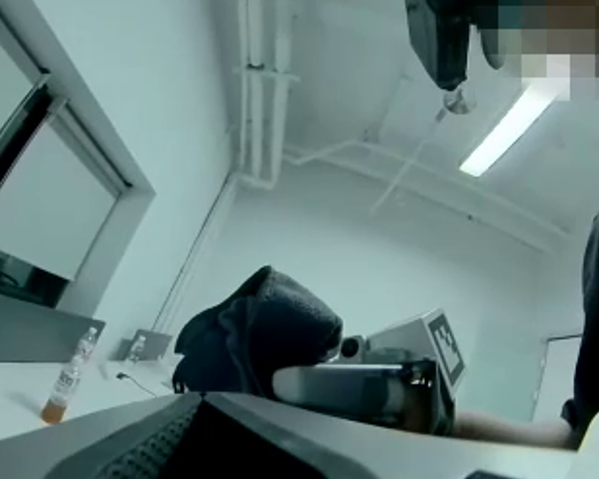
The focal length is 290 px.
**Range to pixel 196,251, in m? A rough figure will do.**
2.53 m

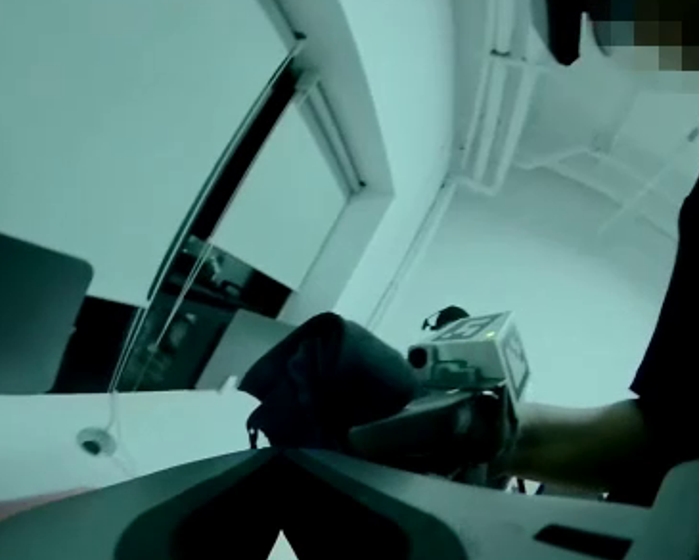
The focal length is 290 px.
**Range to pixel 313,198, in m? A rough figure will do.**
1.16 m

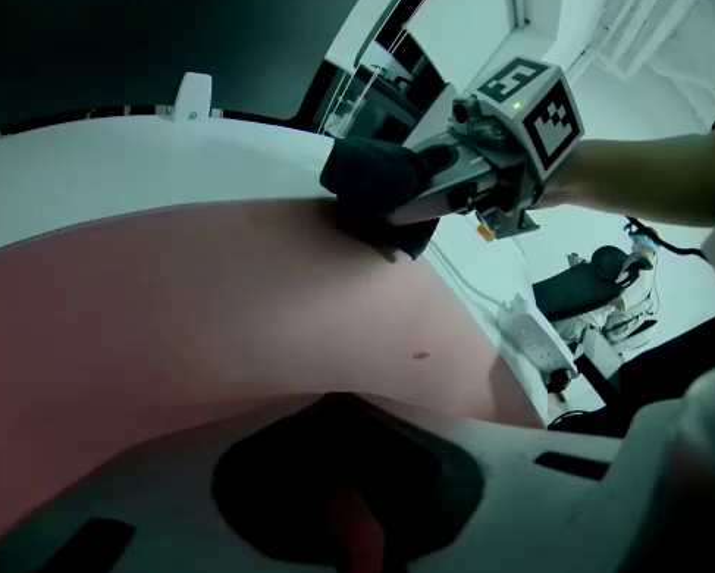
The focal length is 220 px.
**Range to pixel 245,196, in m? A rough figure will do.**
0.16 m

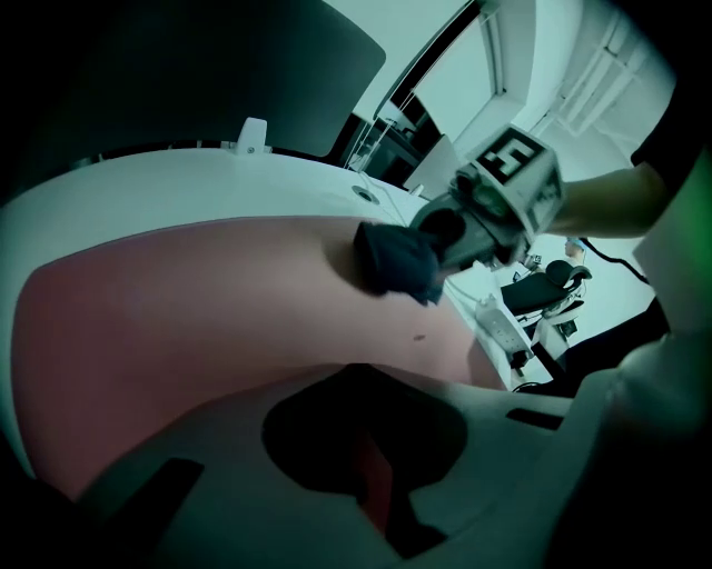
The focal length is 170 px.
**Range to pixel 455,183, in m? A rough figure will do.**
0.15 m

